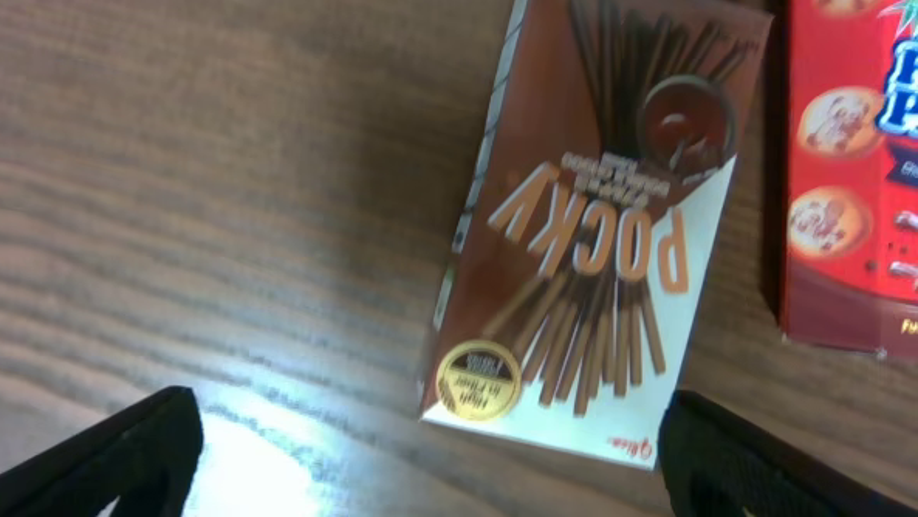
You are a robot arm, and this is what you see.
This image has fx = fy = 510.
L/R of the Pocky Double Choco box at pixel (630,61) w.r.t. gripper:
right
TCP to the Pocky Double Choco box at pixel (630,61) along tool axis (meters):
0.091
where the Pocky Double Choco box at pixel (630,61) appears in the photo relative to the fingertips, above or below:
above
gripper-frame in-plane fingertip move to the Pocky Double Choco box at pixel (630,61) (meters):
0.063 to the right; 0.054 up
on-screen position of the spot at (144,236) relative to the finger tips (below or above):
above
